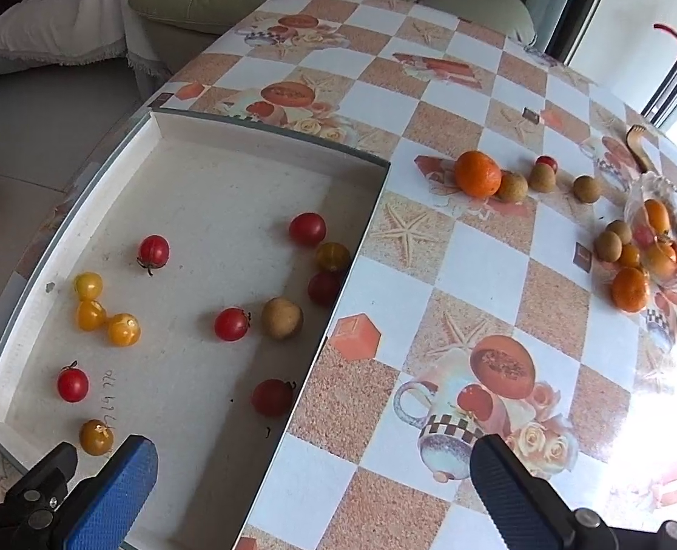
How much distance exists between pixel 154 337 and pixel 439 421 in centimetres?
19.2

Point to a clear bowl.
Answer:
(661, 246)

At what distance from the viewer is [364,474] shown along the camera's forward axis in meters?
0.199

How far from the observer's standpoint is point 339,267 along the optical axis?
0.767 ft

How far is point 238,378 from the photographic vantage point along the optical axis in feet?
0.702

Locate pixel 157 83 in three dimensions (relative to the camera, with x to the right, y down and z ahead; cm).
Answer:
(-59.4, -68.4, 105.5)

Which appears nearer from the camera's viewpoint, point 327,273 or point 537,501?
point 537,501

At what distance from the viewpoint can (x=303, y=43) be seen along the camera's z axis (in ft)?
1.242

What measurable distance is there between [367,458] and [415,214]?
17.7 centimetres

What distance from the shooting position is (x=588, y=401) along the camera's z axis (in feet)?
0.734

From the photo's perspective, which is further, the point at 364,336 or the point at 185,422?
the point at 364,336

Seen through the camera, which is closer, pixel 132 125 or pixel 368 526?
pixel 368 526

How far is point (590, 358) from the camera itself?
23.8cm

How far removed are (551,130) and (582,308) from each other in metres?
0.212

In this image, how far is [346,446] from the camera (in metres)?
0.206

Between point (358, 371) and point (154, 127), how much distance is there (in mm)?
267

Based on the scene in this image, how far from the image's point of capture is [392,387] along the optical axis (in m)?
0.222

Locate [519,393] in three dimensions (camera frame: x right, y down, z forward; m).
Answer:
(0.125, 0.076, 0.224)
